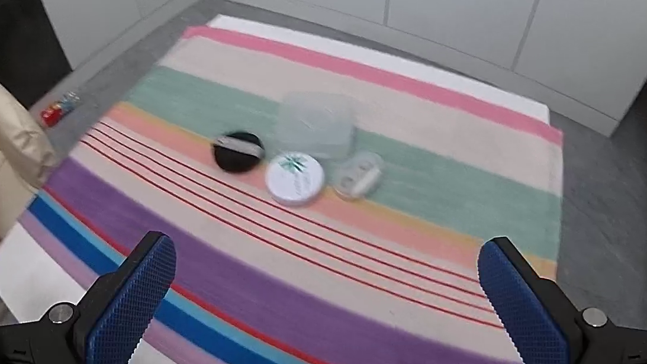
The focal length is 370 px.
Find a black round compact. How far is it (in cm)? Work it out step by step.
Location: (239, 150)
Opposite edges: (215, 160), (261, 143)
Apparent size = sqrt((261 - 215)**2 + (160 - 143)**2) = 49 px
Actual size ~ 5.3 cm
Depth = focal length * actual size / apparent size = 370 * 5.3 / 49 = 40.0 cm
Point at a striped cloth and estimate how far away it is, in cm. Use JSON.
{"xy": [351, 321], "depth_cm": 27.2}
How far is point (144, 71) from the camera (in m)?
1.231
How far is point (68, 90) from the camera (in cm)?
114.8
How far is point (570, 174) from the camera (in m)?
0.910
